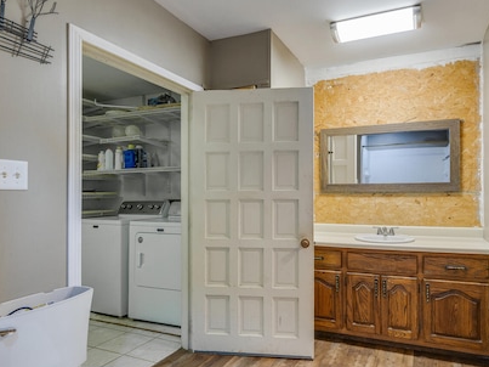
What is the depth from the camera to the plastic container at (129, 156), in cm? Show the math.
Opposite edges: (129, 145), (130, 168)
True span across the line of sight ≈ 24.7 cm
Span in the image = √((130 - 129)² + (168 - 145)²) = 23 px
Focal length ≈ 320 px
Depth = focal length · true span / span in the image = 320 · 24.7 / 23 = 343.7 cm
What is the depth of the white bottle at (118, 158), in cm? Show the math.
Opposite edges: (119, 146), (118, 169)
True span across the line of sight ≈ 25.0 cm
Span in the image = √((119 - 118)² + (169 - 146)²) = 23 px
Depth = focal length · true span / span in the image = 320 · 25.0 / 23 = 347.8 cm
